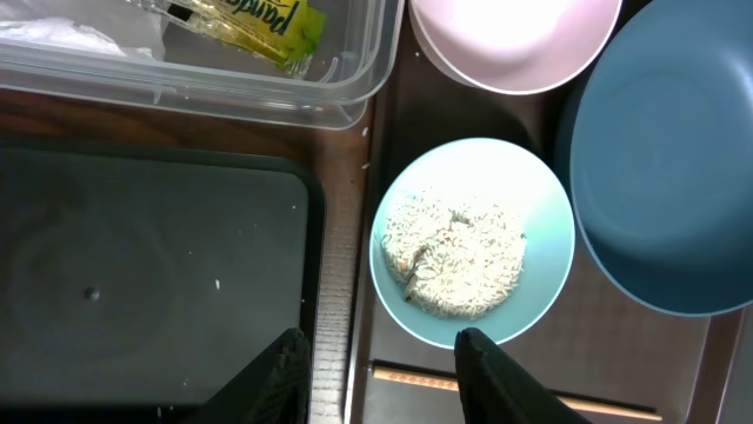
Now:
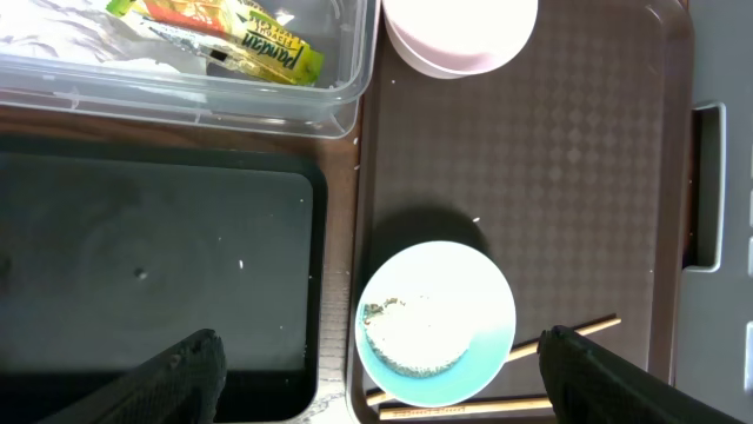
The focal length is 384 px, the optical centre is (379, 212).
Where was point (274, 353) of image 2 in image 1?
hidden
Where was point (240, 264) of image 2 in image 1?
[217, 285]
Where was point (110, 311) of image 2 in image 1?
[55, 339]
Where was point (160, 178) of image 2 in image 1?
[112, 175]
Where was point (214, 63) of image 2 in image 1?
[174, 22]
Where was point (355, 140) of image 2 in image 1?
[365, 131]
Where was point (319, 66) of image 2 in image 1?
[319, 30]
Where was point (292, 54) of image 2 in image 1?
[283, 13]
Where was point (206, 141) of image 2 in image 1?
[170, 129]
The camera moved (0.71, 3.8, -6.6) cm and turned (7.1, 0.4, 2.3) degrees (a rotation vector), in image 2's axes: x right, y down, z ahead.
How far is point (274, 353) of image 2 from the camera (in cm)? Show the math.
Same point in image 1: hidden, so can't triangulate
Depth ≈ 29.9 cm
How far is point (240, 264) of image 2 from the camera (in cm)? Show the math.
Same point in image 1: (217, 285)
Lens distortion: small
Without the rotation = (217, 285) rotated by (-7.1, -0.4, -2.3) degrees = (213, 343)
Disparity in y = 343 - 264 = 79 px
Pixels from centre = 343 - 212 = 131 px
Depth = (focal length × move down - pixels from centre × move ahead) / disparity = (384 × 3.8 - 131 × (-6.6)) / 79 = (1459.2 - (-864.6)) / 79 = 2323.8 / 79 = 29.4 cm
